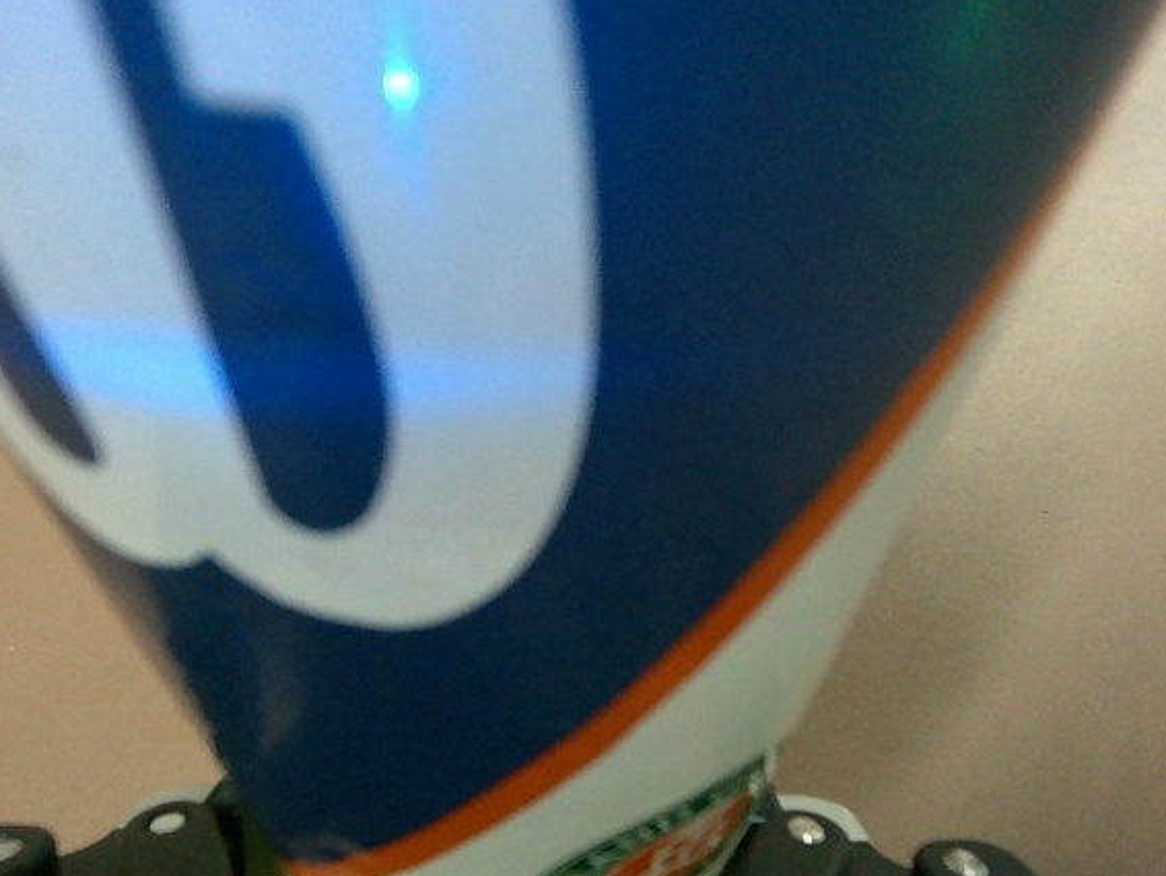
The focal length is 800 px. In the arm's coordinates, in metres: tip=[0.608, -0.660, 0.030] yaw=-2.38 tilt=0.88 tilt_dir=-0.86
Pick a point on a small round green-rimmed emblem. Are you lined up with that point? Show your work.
Small round green-rimmed emblem: pixel (639, 866)
Where the gripper would land if lowered straight down: (509, 817)
Offset right in the image ~ 0.012 m
Offset up in the image ~ -0.046 m
Image right, in the arm's axes = (cos(yaw), sin(yaw)) = (cos(-2.38), sin(-2.38)) = (-0.724, -0.690)
Image up, in the arm's axes = (-sin(yaw), cos(yaw)) = (0.690, -0.724)
Move = offset right * image right + offset up * image up = 0.012 * (-0.724, -0.690) + (-0.046) * (0.690, -0.724) = (-0.040, 0.025) m
Target = tip + move = (0.608, -0.660) + (-0.040, 0.025) = (0.568, -0.635) m
Distance to move = sqrt((-0.040)**2 + 0.025**2) = 0.047 m
Lined up (within 0.02 m)? 0.047 >= 0.02, so no
